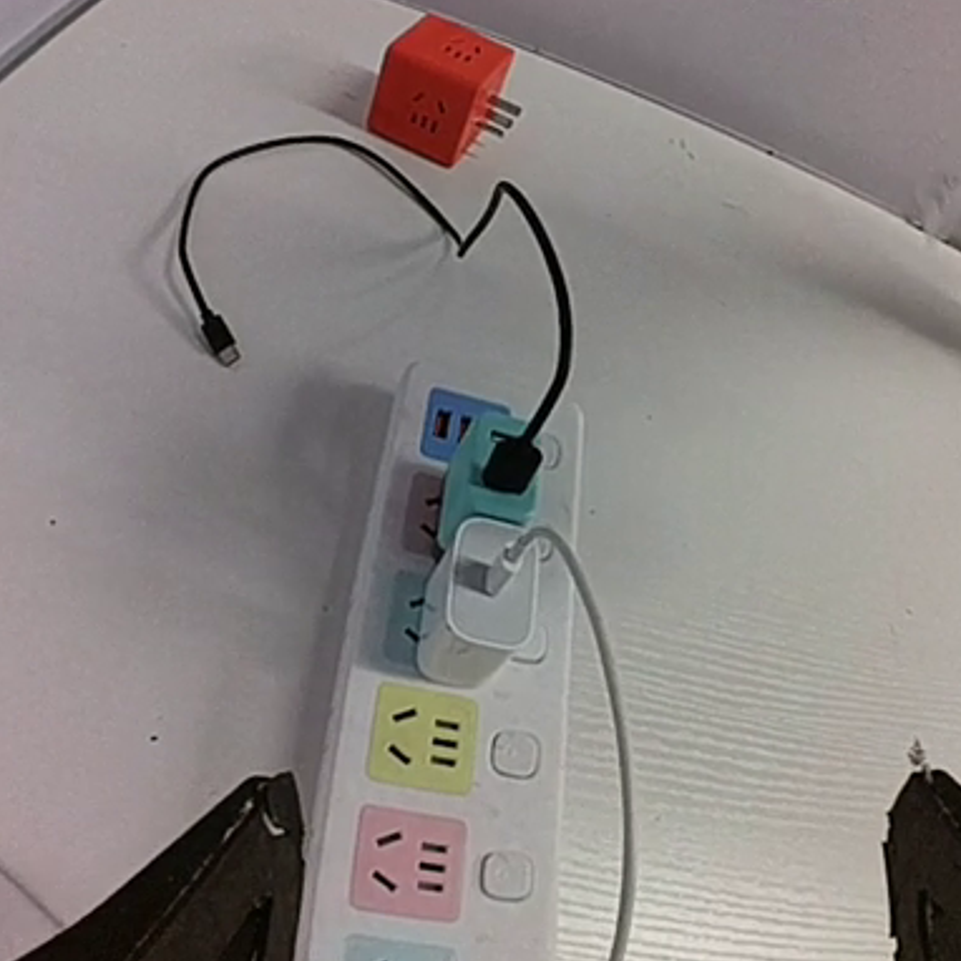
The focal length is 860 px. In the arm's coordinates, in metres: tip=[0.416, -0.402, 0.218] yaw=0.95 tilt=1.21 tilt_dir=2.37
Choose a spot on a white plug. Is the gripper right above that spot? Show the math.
White plug: pixel (489, 597)
Spot straight below the gripper: (388, 941)
Offset right in the picture ≈ 0.014 m
Offset up in the picture ≈ 0.100 m
Picture right, in the arm's axes = (cos(yaw), sin(yaw)) = (cos(0.95), sin(0.95)) = (0.582, 0.813)
Picture up, in the arm's axes = (-sin(yaw), cos(yaw)) = (-0.813, 0.582)
Move = offset right * picture right + offset up * picture up = 0.014 * (0.582, 0.813) + 0.100 * (-0.813, 0.582) = (-0.073, 0.070) m
Target = tip + move = (0.416, -0.402) + (-0.073, 0.070) = (0.343, -0.332) m
Length of the move = sqrt((-0.073)^2 + 0.070^2) = 0.101 m
Lined up (within 0.02 m)? 0.101 >= 0.02, so no
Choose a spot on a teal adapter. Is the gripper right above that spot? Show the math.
Teal adapter: pixel (491, 471)
Spot straight below the gripper: (388, 941)
Offset right in the picture ≈ 0.008 m
Offset up in the picture ≈ 0.136 m
Picture right, in the arm's axes = (cos(yaw), sin(yaw)) = (cos(0.95), sin(0.95)) = (0.582, 0.813)
Picture up, in the arm's axes = (-sin(yaw), cos(yaw)) = (-0.813, 0.582)
Move = offset right * picture right + offset up * picture up = 0.008 * (0.582, 0.813) + 0.136 * (-0.813, 0.582) = (-0.106, 0.086) m
Target = tip + move = (0.416, -0.402) + (-0.106, 0.086) = (0.310, -0.316) m
Length of the move = sqrt((-0.106)^2 + 0.086^2) = 0.136 m
Lined up (within 0.02 m)? 0.136 >= 0.02, so no
